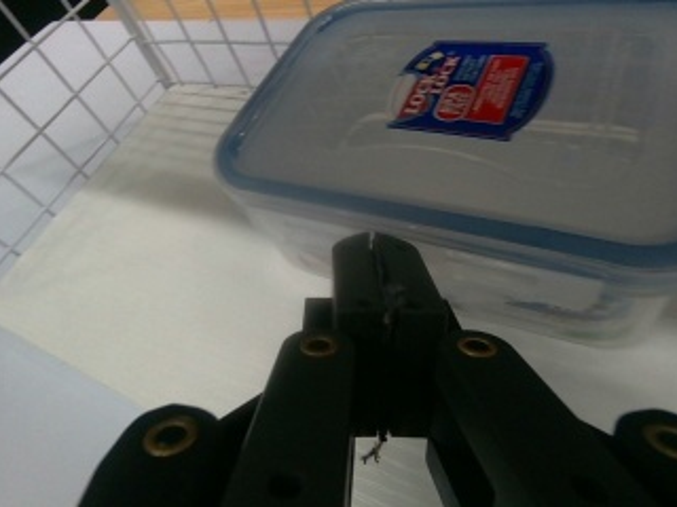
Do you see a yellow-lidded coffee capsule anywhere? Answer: no
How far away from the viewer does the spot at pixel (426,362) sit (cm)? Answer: Estimated at 7.9 centimeters.
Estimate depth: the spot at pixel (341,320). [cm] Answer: I'd estimate 7.7 centimeters.
